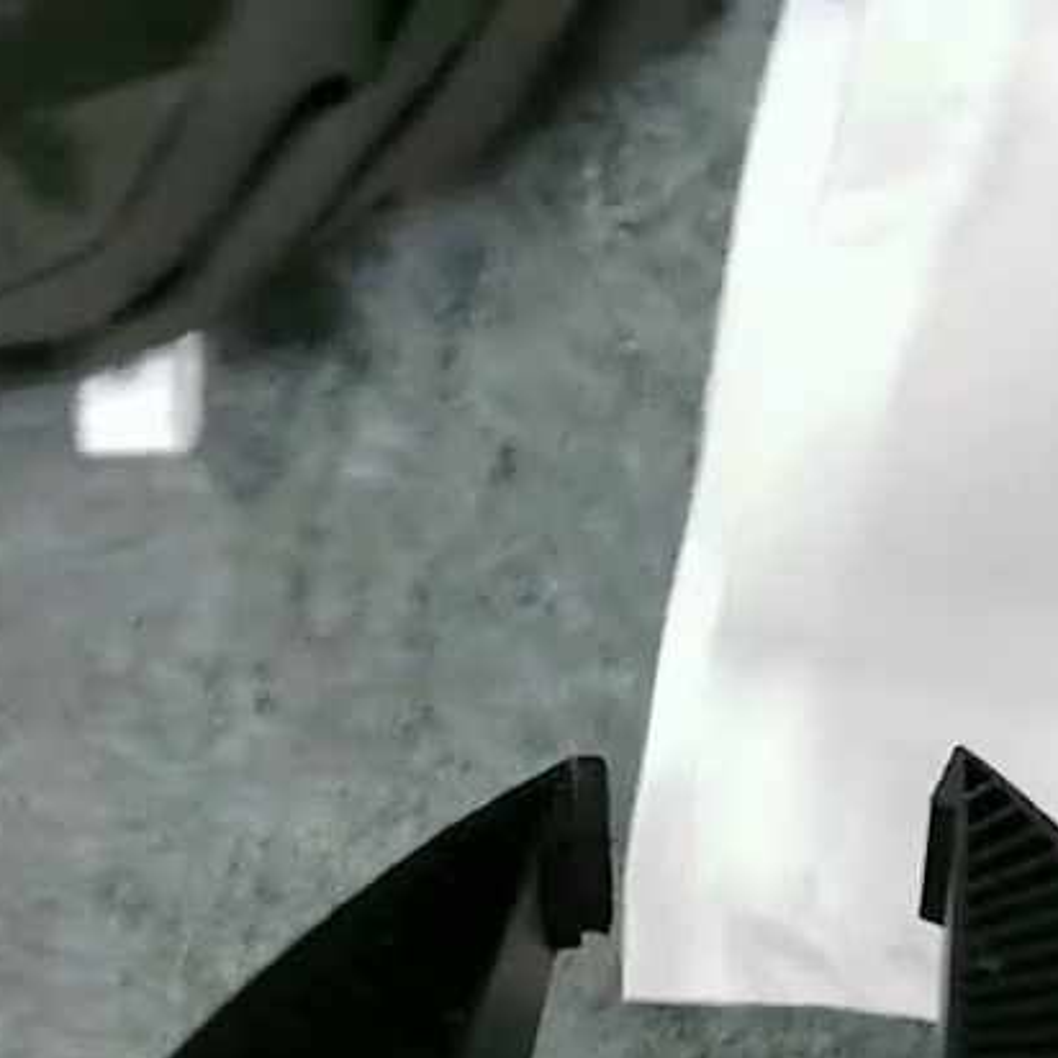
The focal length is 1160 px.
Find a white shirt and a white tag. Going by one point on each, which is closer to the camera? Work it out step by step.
White shirt: pixel (1041, 463), depth ≈ 15.2 cm
White tag: pixel (137, 401), depth ≈ 12.7 cm
Compare the depths: 12.7 < 15.2
Answer: white tag
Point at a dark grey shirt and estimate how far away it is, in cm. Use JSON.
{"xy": [145, 142], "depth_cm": 10.7}
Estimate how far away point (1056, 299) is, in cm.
14.3
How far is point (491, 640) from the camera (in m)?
0.16
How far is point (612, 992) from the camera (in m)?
0.19
